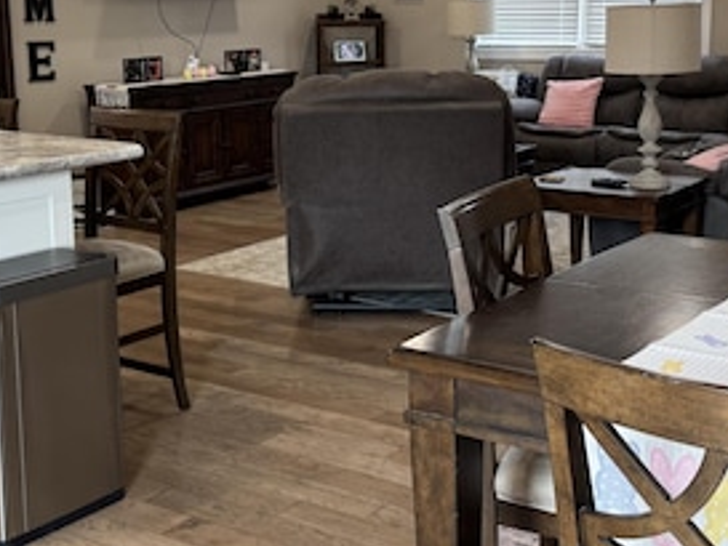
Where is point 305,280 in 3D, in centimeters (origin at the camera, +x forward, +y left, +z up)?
(489, 25, -3)

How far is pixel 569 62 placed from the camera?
7981 millimetres

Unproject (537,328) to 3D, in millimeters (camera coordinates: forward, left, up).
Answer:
(1818, -270, -85)

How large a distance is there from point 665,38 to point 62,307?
2.37m

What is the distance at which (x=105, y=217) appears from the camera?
394cm

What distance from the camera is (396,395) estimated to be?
3.98 metres

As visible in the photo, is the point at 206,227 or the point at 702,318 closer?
the point at 702,318

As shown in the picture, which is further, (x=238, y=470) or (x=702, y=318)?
(x=238, y=470)

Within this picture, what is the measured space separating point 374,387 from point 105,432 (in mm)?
1212

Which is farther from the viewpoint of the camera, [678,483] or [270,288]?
[270,288]

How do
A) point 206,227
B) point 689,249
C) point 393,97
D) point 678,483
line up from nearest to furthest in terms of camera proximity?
point 678,483 < point 689,249 < point 393,97 < point 206,227

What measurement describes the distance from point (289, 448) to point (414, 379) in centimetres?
187

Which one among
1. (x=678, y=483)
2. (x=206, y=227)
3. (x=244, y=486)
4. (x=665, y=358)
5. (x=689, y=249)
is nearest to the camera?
(x=678, y=483)

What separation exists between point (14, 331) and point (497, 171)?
7.79ft

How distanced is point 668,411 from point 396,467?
225cm

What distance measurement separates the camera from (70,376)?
2938mm

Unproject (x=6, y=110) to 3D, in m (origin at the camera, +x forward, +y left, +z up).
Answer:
(4.41, 1.39, 0.63)

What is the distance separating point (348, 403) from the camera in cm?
391

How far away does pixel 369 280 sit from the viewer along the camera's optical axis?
485cm

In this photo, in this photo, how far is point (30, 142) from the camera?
333cm

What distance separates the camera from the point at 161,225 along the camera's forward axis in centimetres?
378

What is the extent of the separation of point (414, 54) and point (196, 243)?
3.34 meters

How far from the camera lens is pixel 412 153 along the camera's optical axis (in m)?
4.65
